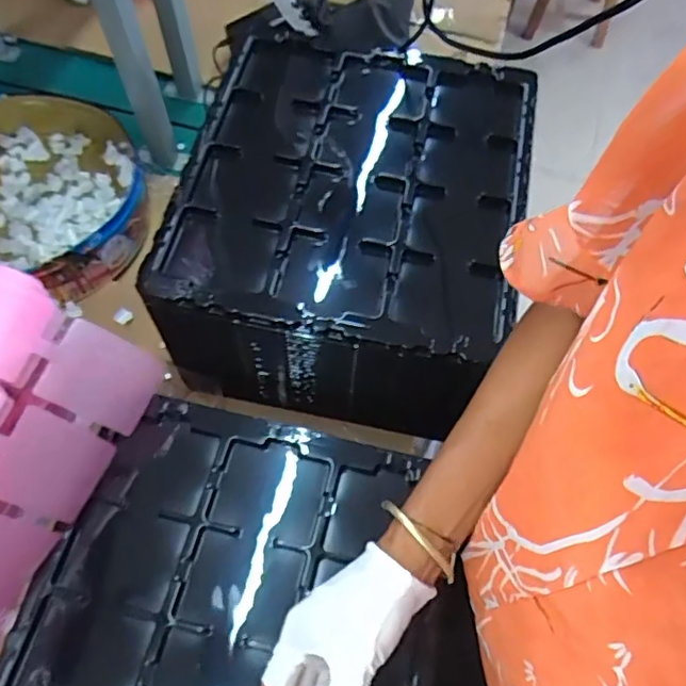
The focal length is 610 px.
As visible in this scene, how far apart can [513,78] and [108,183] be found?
20.77 inches

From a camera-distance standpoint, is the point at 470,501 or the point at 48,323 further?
the point at 48,323

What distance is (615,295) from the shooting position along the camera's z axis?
31.1 cm

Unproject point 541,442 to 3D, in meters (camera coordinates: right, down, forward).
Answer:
(0.112, 0.056, 0.337)

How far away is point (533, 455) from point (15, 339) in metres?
0.39

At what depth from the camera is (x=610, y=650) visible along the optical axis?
0.874 ft

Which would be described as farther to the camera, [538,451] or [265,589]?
[265,589]

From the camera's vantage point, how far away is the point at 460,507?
0.41m

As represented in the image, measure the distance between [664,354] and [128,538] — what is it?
45.8 cm

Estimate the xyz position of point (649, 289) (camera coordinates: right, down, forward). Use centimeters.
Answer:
(14.4, -2.5, 28.3)

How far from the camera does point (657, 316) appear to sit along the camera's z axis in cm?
26.6

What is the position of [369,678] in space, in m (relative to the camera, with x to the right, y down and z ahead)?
(0.016, 0.209, 0.369)

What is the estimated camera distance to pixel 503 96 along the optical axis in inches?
26.53

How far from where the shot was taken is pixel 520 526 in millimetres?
350

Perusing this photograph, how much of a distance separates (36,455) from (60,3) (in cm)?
85.5

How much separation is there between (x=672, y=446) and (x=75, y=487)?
1.458ft

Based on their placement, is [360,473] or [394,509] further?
[360,473]

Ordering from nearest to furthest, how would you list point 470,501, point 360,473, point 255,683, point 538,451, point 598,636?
1. point 598,636
2. point 538,451
3. point 470,501
4. point 255,683
5. point 360,473

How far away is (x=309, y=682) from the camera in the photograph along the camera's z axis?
410 mm

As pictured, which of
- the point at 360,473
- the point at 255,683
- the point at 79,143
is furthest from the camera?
the point at 79,143

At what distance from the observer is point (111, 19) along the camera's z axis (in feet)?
2.41

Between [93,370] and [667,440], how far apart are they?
437 mm

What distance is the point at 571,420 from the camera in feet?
1.00
